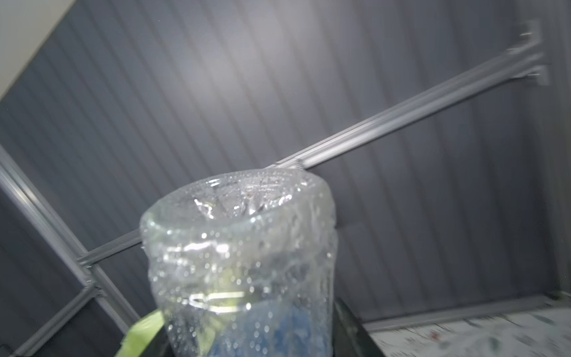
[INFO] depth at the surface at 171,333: 6.4 cm
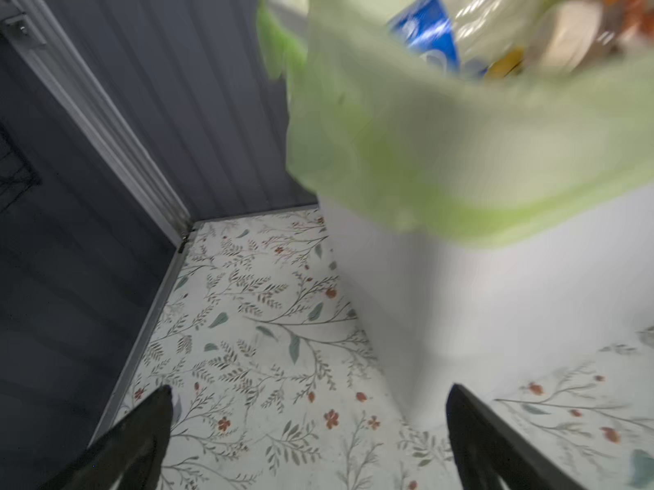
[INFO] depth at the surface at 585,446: 26.0 cm
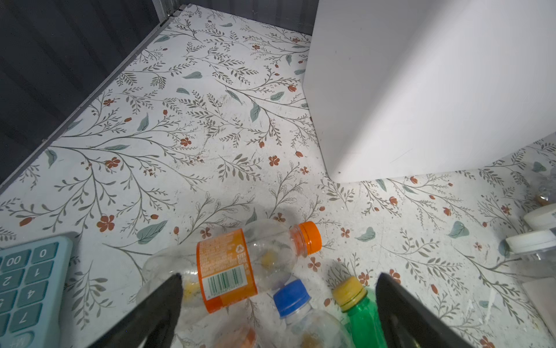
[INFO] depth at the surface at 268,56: 38.9 cm
